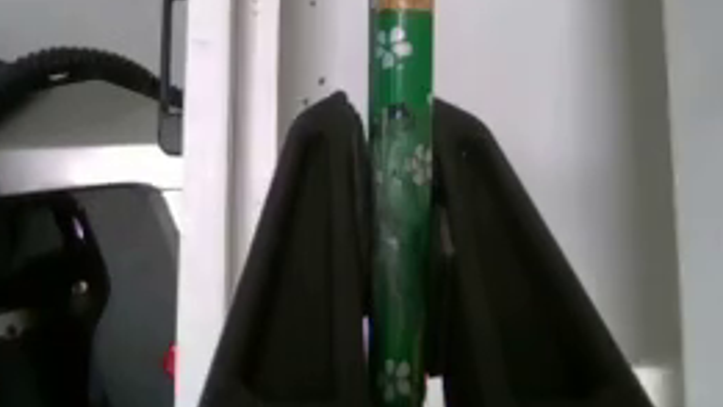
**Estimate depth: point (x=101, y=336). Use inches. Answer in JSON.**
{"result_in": 26.0}

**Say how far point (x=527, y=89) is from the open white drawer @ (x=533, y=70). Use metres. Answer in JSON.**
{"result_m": 0.012}

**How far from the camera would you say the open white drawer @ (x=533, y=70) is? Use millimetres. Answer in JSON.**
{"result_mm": 533}

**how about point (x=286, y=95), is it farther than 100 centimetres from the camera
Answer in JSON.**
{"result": false}

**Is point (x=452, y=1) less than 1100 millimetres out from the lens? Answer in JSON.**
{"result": true}

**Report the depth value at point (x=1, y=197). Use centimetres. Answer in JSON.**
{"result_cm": 64.5}

